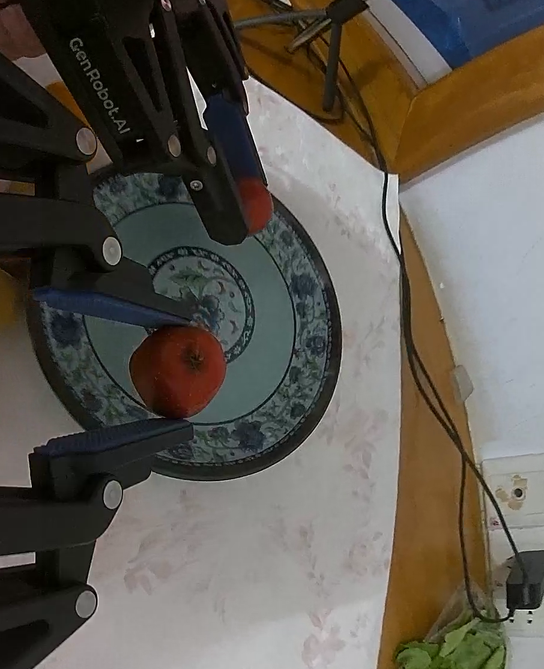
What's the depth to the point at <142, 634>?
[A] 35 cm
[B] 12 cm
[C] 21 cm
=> [B]
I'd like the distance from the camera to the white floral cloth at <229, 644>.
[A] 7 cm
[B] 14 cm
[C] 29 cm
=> [B]
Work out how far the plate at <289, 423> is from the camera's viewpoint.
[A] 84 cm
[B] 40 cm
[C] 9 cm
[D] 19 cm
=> [D]
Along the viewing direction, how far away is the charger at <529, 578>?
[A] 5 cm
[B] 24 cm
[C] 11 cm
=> [B]
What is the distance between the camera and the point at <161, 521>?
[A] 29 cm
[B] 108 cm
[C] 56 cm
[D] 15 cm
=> [D]
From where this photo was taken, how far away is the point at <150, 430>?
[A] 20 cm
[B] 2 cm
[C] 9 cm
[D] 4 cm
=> [C]
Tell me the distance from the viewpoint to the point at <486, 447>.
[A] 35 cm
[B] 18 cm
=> [A]
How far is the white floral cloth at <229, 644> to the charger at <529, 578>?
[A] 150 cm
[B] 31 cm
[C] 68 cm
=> [B]
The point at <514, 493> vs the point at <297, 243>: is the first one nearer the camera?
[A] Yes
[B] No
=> [B]
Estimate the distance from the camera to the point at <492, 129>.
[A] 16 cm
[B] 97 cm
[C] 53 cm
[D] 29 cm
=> [D]
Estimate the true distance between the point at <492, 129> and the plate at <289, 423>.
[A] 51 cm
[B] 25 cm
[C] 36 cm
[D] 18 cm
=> [C]
